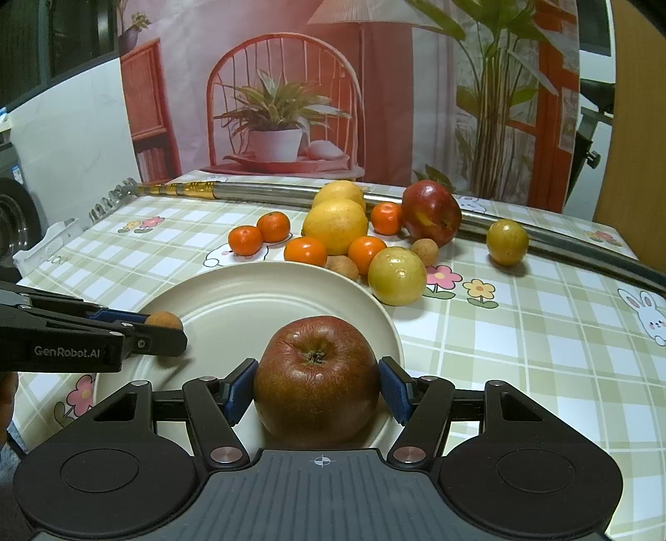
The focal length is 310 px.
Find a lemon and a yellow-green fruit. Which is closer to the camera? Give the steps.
Lemon: pixel (338, 188), depth ≈ 33.6 cm
Yellow-green fruit: pixel (396, 273), depth ≈ 23.6 cm
Depths: 23.6 < 33.6
Closer to the camera: yellow-green fruit
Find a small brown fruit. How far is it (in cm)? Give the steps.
Location: (426, 249)
Opposite edges: (418, 240), (437, 262)
Apparent span = √((437 − 418)² + (262 − 240)²) = 29 px
Actual span ≈ 2.8 cm
Depth = focal length × actual span / apparent span = 310 × 2.8 / 29 = 29.9 cm
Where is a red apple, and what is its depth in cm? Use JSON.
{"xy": [431, 213], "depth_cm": 28.4}
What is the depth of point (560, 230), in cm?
35.7
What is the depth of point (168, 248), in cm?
36.5
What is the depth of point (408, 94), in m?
0.56
